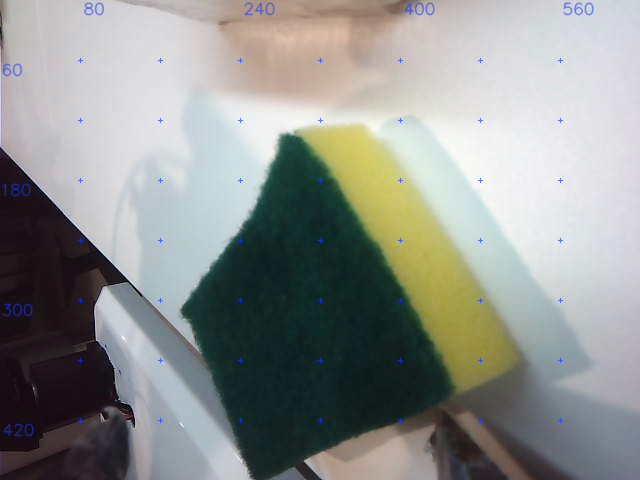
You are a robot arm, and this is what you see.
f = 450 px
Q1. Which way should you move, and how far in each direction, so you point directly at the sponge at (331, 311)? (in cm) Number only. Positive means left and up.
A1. -1, 1

